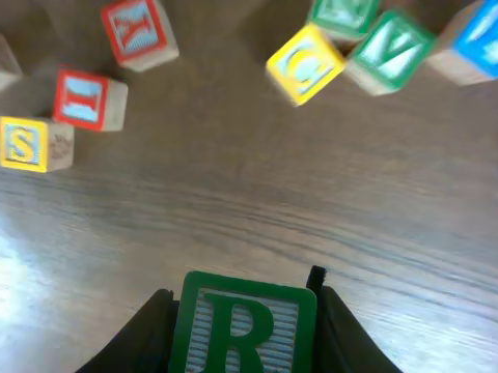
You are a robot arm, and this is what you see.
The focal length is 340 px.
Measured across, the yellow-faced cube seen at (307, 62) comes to 1.3 inches.
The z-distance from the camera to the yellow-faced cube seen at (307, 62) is 7.1 inches.
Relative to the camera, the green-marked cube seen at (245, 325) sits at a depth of 2.8 inches.
